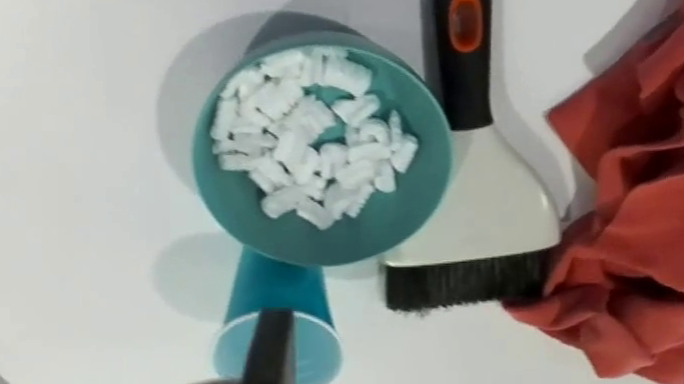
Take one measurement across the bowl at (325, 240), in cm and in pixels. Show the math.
True span ≈ 16.7 cm
Opposite edges: (235, 238), (408, 66)
Apparent span = sqrt((408 - 235)^2 + (238 - 66)^2) = 244 px
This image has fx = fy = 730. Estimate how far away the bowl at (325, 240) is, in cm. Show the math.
Distance from the camera = focal length * true span / apparent span = 730 * 16.7 / 244 = 50.0 cm
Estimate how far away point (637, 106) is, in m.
0.506
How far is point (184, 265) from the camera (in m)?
0.612
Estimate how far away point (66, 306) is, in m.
0.636
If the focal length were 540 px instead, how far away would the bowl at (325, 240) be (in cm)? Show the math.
Distance from the camera = focal length * true span / apparent span = 540 * 16.7 / 244 = 37.0 cm
